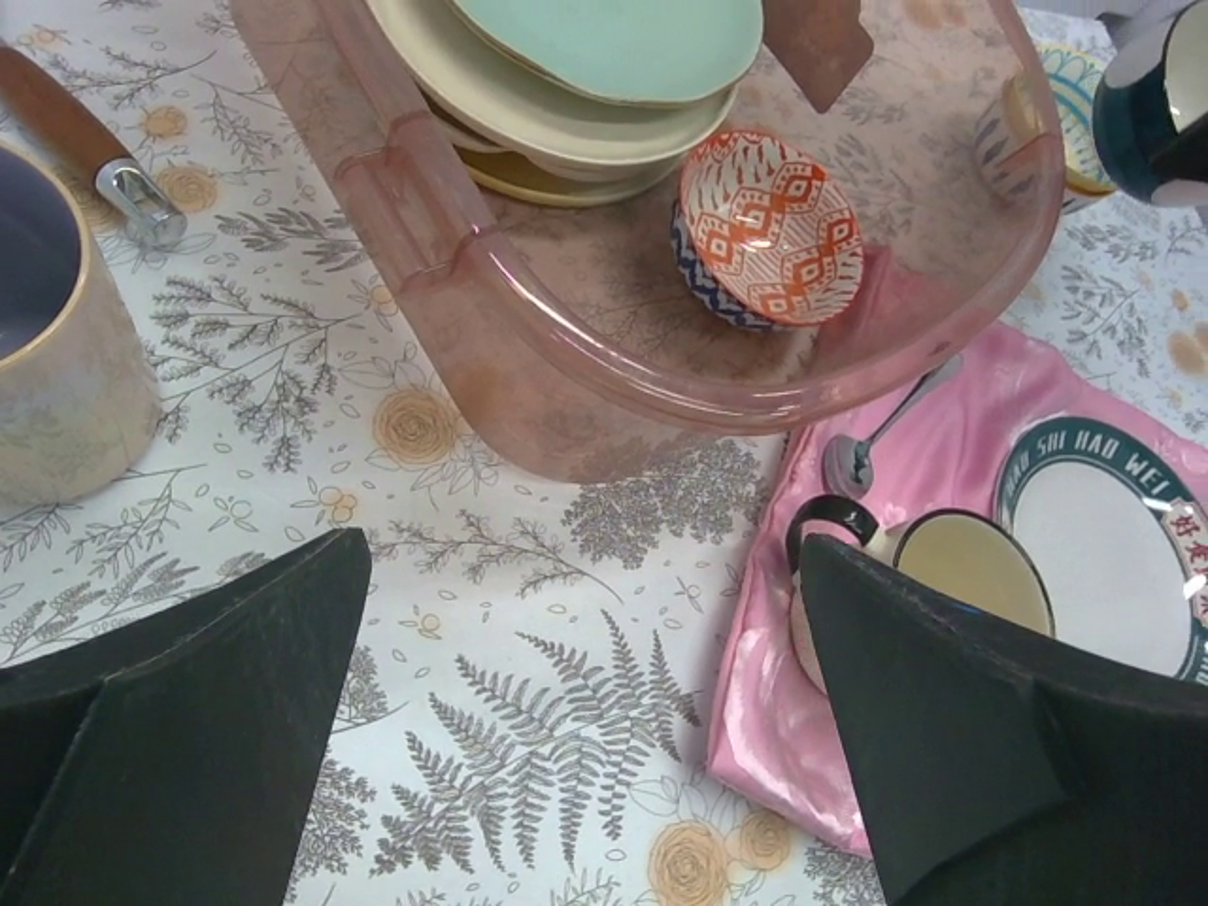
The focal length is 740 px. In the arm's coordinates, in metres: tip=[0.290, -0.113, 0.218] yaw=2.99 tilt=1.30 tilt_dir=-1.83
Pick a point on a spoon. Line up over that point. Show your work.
Spoon: at (844, 457)
Going straight down, the gripper lands at: (428, 667)
Offset right in the image ≈ 0.214 m
Offset up in the image ≈ 0.120 m
Image right, in the arm's axes = (cos(yaw), sin(yaw)) = (cos(2.99), sin(2.99)) = (-0.989, 0.151)
Image up, in the arm's axes = (-sin(yaw), cos(yaw)) = (-0.151, -0.989)
Move = offset right × image right + offset up × image up = 0.214 × (-0.989, 0.151) + 0.120 × (-0.151, -0.989) = (-0.230, -0.086) m
New position = tip + move = (0.290, -0.113) + (-0.230, -0.086) = (0.060, -0.199) m
Distance to move = √((-0.230)² + (-0.086)²) = 0.246 m
Lined up before moving (within 0.02 m)? 0.246 ≥ 0.02, so no
